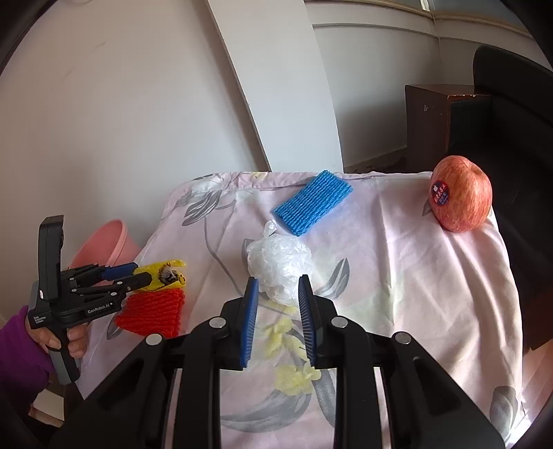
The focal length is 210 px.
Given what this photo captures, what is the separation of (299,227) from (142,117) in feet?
2.286

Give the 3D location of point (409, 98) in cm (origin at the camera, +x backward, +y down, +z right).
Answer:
(-51.7, -43.1, 44.2)

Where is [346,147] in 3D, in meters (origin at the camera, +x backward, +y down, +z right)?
(-1.023, -0.419, 0.358)

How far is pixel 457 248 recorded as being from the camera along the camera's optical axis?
0.530 ft

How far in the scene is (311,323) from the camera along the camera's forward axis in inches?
3.19

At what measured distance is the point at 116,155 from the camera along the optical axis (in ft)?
1.949

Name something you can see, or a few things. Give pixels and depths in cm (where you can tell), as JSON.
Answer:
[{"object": "apple", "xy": [461, 193]}, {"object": "white pillar", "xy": [276, 86], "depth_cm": 54.1}, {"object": "cloth", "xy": [397, 259], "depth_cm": 18.5}, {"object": "plastic bag", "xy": [276, 266], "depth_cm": 15.7}]

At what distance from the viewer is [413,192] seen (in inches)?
8.82

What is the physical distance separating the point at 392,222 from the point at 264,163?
672mm

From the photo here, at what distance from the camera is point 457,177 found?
0.483 ft

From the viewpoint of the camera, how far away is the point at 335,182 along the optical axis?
0.255 meters

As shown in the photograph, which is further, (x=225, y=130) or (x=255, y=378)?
(x=225, y=130)

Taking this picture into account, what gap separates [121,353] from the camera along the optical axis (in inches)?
6.86

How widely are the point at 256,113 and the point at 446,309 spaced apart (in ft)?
2.131

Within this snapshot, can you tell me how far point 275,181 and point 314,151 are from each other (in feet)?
1.516

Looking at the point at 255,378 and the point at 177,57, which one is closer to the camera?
the point at 255,378

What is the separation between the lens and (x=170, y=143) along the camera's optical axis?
651 mm

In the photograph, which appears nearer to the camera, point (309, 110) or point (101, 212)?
point (309, 110)
